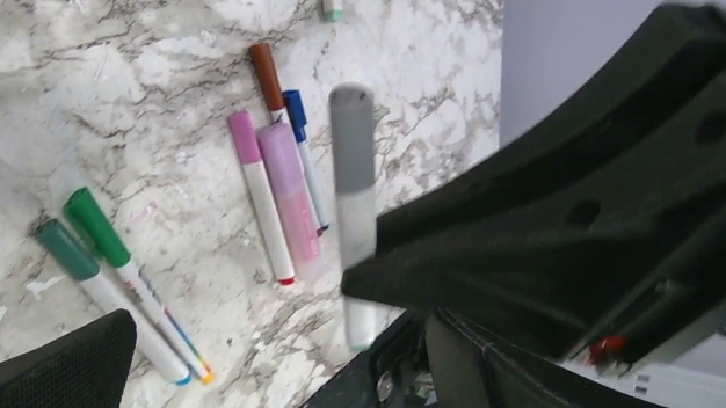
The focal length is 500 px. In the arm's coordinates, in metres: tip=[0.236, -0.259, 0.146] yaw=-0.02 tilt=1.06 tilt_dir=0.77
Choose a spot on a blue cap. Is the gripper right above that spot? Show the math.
Blue cap: at (293, 102)
Going straight down, the gripper lands at: (64, 261)
Gap right in the image ≈ 0.155 m
Gap up in the image ≈ 0.079 m
Image right, in the arm's axes = (cos(yaw), sin(yaw)) = (cos(-0.02), sin(-0.02)) = (1.000, -0.020)
Image up, in the arm's axes = (-sin(yaw), cos(yaw)) = (0.020, 1.000)
Move = gap right · image right + gap up · image up = 0.155 · (1.000, -0.020) + 0.079 · (0.020, 1.000) = (0.157, 0.076) m
New position = tip + move = (0.236, -0.259) + (0.157, 0.076) = (0.393, -0.183) m
Distance to move = √(0.157² + 0.076²) = 0.174 m
Lined up (within 0.02 m)? 0.174 ≥ 0.02, so no
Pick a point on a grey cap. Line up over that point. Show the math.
Grey cap: at (351, 100)
Going straight down, the gripper lands at: (64, 261)
Gap right in the image ≈ 0.009 m
Gap up in the image ≈ 0.062 m
Image right, in the arm's axes = (cos(yaw), sin(yaw)) = (cos(-0.02), sin(-0.02)) = (1.000, -0.020)
Image up, in the arm's axes = (-sin(yaw), cos(yaw)) = (0.020, 1.000)
Move = gap right · image right + gap up · image up = 0.009 · (1.000, -0.020) + 0.062 · (0.020, 1.000) = (0.010, 0.062) m
New position = tip + move = (0.236, -0.259) + (0.010, 0.062) = (0.246, -0.197) m
Distance to move = √(0.010² + 0.062²) = 0.063 m
Lined up already (within 0.02 m)? 0.063 ≥ 0.02, so no
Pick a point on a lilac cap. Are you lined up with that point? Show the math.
Lilac cap: at (242, 131)
Going straight down, the gripper lands at: (64, 261)
Gap right in the image ≈ 0.114 m
Gap up in the image ≈ 0.060 m
Image right, in the arm's axes = (cos(yaw), sin(yaw)) = (cos(-0.02), sin(-0.02)) = (1.000, -0.020)
Image up, in the arm's axes = (-sin(yaw), cos(yaw)) = (0.020, 1.000)
Move = gap right · image right + gap up · image up = 0.114 · (1.000, -0.020) + 0.060 · (0.020, 1.000) = (0.115, 0.058) m
New position = tip + move = (0.236, -0.259) + (0.115, 0.058) = (0.351, -0.201) m
Distance to move = √(0.115² + 0.058²) = 0.129 m
Lined up (within 0.02 m)? 0.129 ≥ 0.02, so no
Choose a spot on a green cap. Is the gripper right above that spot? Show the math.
Green cap: at (82, 210)
Going straight down, the gripper lands at: (64, 261)
Gap right in the image ≈ 0.011 m
Gap up in the image ≈ 0.022 m
Image right, in the arm's axes = (cos(yaw), sin(yaw)) = (cos(-0.02), sin(-0.02)) = (1.000, -0.020)
Image up, in the arm's axes = (-sin(yaw), cos(yaw)) = (0.020, 1.000)
Move = gap right · image right + gap up · image up = 0.011 · (1.000, -0.020) + 0.022 · (0.020, 1.000) = (0.011, 0.022) m
New position = tip + move = (0.236, -0.259) + (0.011, 0.022) = (0.247, -0.237) m
Distance to move = √(0.011² + 0.022²) = 0.025 m
Lined up (within 0.02 m)? 0.025 ≥ 0.02, so no
